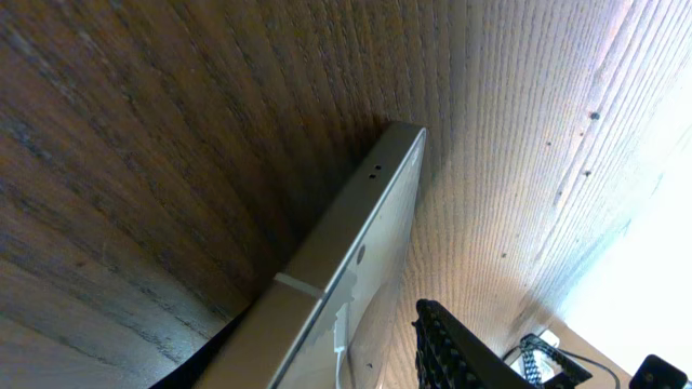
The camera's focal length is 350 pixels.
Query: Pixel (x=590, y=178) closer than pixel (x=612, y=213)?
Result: Yes.
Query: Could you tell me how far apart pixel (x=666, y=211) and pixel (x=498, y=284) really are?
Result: 512 mm.
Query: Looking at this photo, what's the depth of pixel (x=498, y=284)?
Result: 243 mm.
